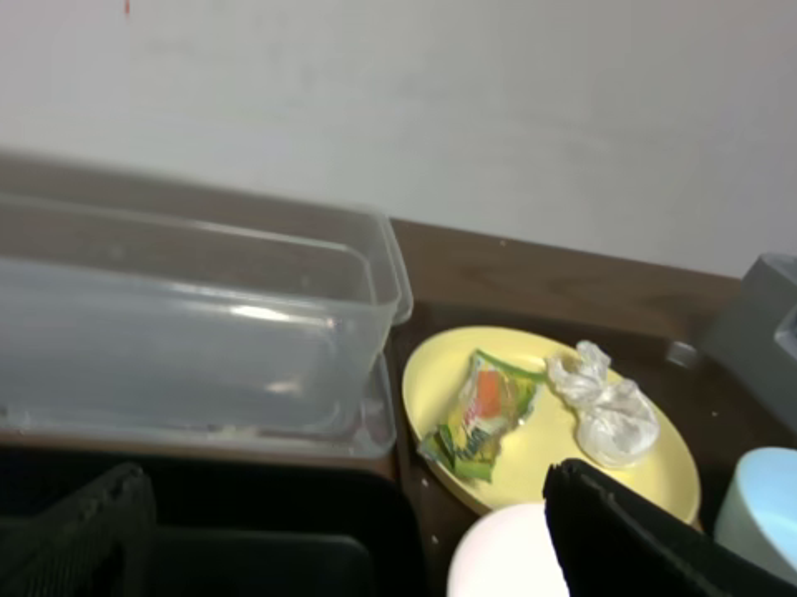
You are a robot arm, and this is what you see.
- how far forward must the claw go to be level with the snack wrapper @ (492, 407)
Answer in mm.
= 217
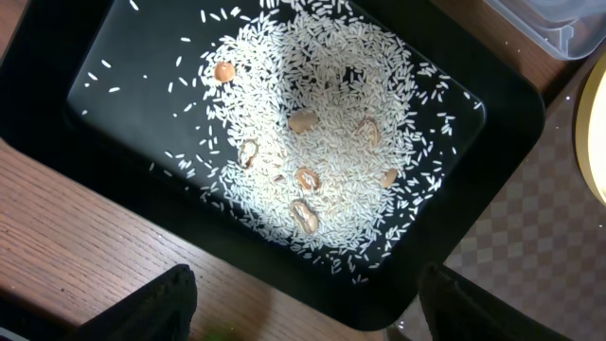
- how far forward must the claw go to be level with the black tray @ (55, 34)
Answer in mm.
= 110
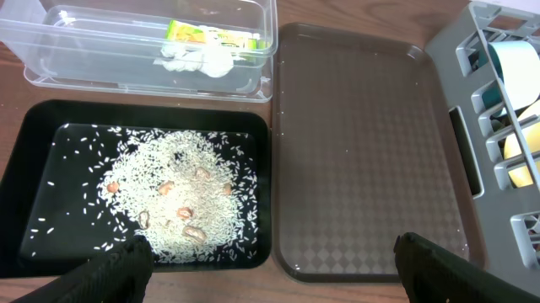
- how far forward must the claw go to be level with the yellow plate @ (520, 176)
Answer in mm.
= 225
